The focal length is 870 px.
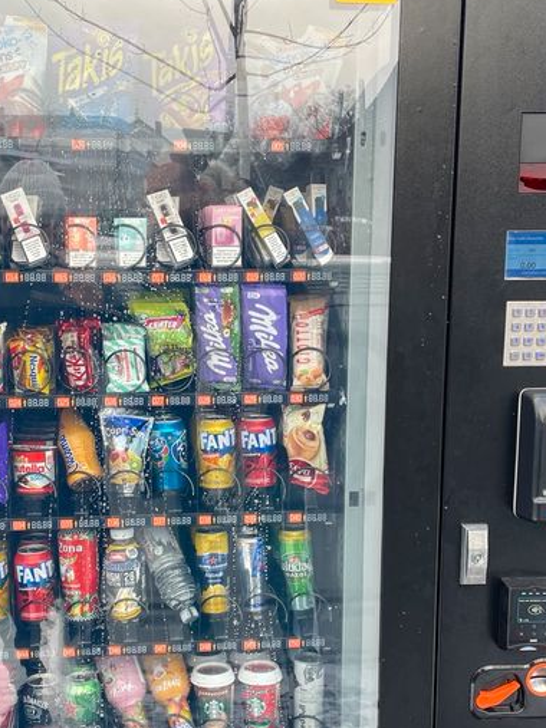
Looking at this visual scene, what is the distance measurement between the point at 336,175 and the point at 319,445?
48 centimetres

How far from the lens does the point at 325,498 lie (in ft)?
5.34

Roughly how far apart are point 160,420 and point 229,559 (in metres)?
0.30

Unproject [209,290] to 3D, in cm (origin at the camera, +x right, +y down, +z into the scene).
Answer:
(-12, -13, 159)

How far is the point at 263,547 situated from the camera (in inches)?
65.5

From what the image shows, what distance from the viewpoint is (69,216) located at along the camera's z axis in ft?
4.88

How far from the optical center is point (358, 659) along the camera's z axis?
1.47 meters

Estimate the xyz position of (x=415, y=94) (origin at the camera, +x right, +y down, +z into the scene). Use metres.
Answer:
(0.21, -0.40, 1.37)

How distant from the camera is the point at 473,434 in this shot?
1.41m

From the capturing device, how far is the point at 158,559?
165cm

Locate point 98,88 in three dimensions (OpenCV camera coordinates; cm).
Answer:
(-30, -46, 149)

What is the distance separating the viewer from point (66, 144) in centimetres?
144

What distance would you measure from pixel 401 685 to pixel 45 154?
3.47ft

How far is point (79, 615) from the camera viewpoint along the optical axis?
5.00 feet

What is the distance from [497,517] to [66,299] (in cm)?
82

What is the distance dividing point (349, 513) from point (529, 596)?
1.05 feet

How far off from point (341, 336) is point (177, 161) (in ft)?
1.36

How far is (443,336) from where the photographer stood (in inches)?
55.1
